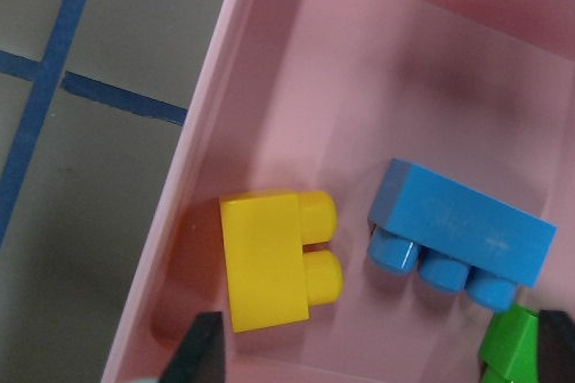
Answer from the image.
State the up/down offset of the green brick at (523, 349) from the gripper's pointing line in the gripper frame.
1) 79 millimetres up
2) 79 millimetres down
2) 79 millimetres down
Do you know how far the fingertips are from the blue brick at (466, 235)?
1) 279 millimetres
2) 63 millimetres
3) 133 millimetres
4) 586 millimetres
3) 133 millimetres
What is the remaining forward travel for the fingers to reach the yellow brick at (269, 265)?
1) 155 millimetres
2) 95 millimetres
2) 95 millimetres
In the direction the fingers point, how far is the green brick at (523, 349) ahead of the jaws?
1) 125 millimetres
2) 536 millimetres
3) 259 millimetres
1) 125 millimetres
is the gripper right of the yellow brick at (269, 265)
1) Yes
2) No
1) Yes
In this wrist-cam shot, is the green brick at (523, 349) right of the fingers?
1) Yes
2) No
1) Yes
